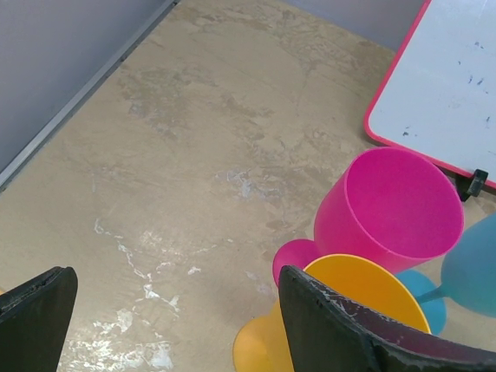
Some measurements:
Direction to move the gripper sideways, away from the yellow cup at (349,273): left.
To line up with the gripper, the pink bowl at (390,212) must be moved to the left in this image.
the on-screen vertical direction for getting the yellow cup to the pink bowl at (390,212) is up
